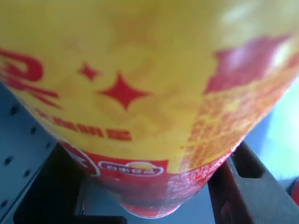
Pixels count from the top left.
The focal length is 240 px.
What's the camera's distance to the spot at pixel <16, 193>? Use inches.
6.7
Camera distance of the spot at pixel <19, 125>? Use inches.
5.9
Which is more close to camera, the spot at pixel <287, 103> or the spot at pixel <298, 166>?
spot at pixel <298, 166>
